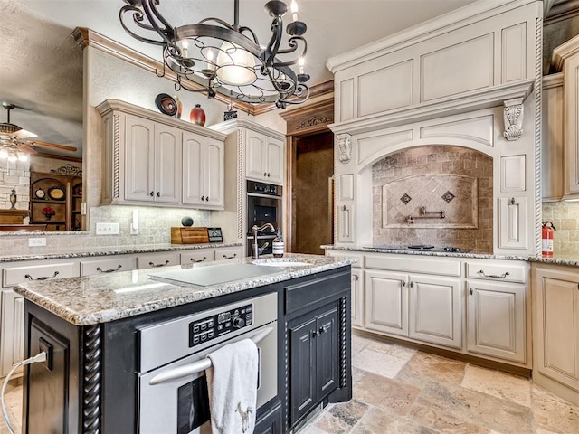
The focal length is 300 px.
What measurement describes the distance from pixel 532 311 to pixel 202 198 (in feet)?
11.4

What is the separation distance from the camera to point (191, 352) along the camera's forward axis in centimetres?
108

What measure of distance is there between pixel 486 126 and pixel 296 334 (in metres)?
2.50

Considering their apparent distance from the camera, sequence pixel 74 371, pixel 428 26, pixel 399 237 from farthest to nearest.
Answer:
1. pixel 399 237
2. pixel 428 26
3. pixel 74 371

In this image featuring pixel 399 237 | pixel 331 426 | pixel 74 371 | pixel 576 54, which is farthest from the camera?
pixel 399 237

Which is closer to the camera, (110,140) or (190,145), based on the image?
(110,140)

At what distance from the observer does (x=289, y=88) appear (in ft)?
6.58

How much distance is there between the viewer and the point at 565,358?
6.90 ft

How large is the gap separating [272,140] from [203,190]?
50.5 inches

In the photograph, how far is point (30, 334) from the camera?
1.21 metres

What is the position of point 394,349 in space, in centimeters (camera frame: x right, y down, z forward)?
(103, 130, 297)

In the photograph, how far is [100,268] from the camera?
271cm

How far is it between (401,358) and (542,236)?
1.57 meters

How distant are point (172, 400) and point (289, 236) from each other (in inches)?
145

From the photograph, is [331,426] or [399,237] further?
[399,237]

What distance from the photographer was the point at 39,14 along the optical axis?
2.81 m

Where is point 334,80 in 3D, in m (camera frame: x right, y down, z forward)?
(0.57, -1.74, 3.86)

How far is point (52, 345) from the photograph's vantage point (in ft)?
3.36

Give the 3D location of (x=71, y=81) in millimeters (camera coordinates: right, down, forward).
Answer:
(-2828, -1750, 3916)

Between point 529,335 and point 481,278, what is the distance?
53 cm

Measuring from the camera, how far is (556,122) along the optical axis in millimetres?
2494

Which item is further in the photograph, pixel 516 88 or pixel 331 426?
pixel 516 88

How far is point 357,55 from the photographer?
3426mm
